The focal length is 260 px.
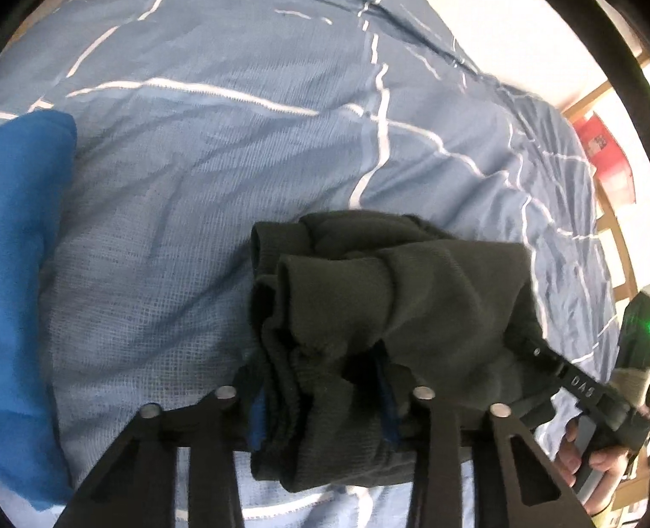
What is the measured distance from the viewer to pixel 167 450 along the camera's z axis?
51mm

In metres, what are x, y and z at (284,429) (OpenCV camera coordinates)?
(-0.014, 0.057, 0.078)

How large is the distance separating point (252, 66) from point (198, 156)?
100 millimetres

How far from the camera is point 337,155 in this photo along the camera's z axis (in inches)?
7.15

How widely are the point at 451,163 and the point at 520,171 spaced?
0.787 feet

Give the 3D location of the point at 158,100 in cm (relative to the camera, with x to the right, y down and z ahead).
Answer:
(-12.1, -12.2, 13.6)

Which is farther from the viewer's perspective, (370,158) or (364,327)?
(370,158)

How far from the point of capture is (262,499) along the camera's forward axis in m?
0.096

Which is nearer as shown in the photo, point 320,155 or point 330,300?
point 330,300

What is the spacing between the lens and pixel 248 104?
16.9 cm

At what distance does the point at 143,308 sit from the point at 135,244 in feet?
0.122

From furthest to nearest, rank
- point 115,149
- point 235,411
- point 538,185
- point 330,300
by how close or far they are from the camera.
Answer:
point 538,185 > point 115,149 > point 330,300 > point 235,411

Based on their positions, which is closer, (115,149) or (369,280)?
(369,280)

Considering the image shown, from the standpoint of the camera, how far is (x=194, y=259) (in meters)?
0.131

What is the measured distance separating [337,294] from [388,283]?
0.023m

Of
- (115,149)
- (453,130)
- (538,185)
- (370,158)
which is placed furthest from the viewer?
(538,185)

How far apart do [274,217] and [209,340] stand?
0.269 ft

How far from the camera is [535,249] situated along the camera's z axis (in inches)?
12.77

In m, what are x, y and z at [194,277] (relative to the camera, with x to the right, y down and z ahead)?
(-0.069, 0.007, 0.127)

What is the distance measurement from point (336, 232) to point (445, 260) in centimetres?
5.3

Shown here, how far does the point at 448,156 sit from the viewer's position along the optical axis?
0.830 feet

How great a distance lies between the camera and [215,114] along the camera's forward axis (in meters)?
0.158

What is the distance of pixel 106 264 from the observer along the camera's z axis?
0.356ft
